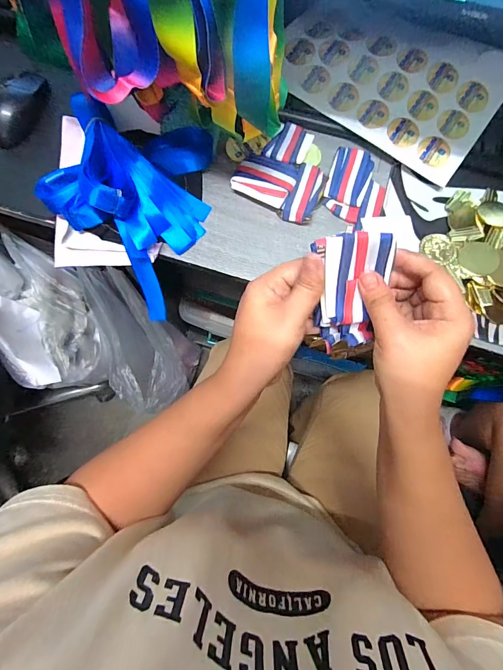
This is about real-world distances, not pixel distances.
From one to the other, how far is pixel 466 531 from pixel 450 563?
0.028 m

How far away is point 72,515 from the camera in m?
0.268

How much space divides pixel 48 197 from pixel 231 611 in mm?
432

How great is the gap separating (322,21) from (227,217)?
0.315m

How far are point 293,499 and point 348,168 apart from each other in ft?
1.449

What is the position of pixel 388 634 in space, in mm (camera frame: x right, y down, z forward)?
(87, 189, 230)

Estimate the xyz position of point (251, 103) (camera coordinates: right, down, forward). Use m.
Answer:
(0.000, -0.199, 0.285)

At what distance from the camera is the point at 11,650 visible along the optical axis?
161 mm

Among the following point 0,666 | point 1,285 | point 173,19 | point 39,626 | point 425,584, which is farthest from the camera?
point 1,285

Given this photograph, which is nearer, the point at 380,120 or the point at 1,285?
the point at 380,120

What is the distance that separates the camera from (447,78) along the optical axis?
44.0 cm

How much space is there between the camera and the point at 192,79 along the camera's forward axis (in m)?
0.281

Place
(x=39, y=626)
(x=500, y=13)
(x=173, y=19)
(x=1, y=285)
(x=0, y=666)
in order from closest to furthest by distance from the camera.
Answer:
(x=0, y=666) < (x=39, y=626) < (x=173, y=19) < (x=500, y=13) < (x=1, y=285)

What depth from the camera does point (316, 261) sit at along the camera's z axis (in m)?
0.248

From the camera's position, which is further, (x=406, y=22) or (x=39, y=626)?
(x=406, y=22)

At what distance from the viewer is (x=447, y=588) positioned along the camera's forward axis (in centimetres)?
28.2

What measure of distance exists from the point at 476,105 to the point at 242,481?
592 mm

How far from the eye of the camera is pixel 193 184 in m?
0.436

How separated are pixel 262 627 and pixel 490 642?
7.02 inches

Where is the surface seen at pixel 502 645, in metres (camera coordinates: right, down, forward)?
(0.186, 0.229, 0.270)

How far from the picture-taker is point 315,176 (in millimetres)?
431

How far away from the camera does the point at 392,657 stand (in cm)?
22.1

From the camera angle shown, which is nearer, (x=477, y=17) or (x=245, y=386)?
(x=245, y=386)
